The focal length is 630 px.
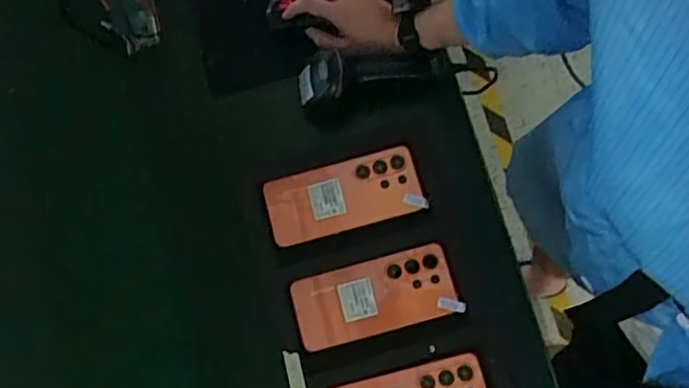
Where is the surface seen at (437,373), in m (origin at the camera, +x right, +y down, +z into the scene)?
(0.095, 0.184, 0.644)

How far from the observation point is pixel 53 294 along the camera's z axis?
60.9 cm

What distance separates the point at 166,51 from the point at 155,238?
231 mm

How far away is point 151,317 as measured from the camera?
0.639m

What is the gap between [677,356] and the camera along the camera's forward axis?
1.838 ft

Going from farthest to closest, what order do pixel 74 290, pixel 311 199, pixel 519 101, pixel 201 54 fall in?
pixel 519 101 > pixel 201 54 > pixel 311 199 > pixel 74 290

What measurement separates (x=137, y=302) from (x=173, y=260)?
0.055 m

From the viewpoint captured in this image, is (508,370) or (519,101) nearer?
(508,370)

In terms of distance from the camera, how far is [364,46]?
2.381ft

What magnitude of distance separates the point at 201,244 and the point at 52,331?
164 mm

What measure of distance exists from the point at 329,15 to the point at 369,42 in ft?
0.189

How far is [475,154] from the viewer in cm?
70.0

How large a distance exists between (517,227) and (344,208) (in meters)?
0.740

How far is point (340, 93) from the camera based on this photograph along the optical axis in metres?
0.708

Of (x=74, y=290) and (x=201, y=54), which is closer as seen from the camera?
(x=74, y=290)

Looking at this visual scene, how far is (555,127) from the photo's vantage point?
68.3 cm

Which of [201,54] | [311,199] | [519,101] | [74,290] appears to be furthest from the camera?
[519,101]

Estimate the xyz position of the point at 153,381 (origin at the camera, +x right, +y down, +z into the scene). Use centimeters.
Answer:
(-18.7, 18.4, 61.8)

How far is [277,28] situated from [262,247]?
267 millimetres

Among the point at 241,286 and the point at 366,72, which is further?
the point at 366,72

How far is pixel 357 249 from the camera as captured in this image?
26.65 inches

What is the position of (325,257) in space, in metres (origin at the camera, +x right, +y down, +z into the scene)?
(-0.020, 0.068, 0.676)

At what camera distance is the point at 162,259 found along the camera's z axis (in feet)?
2.161
